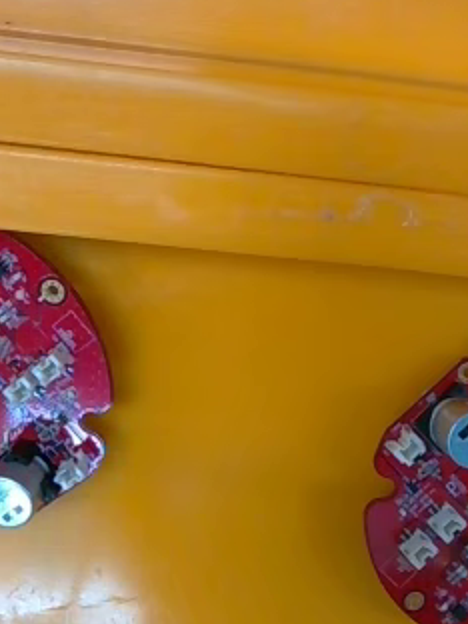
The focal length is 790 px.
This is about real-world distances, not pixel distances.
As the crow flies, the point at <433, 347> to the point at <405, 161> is 0.089 m.
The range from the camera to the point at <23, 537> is 0.235 m.
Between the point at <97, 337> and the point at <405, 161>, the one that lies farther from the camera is the point at <97, 337>.
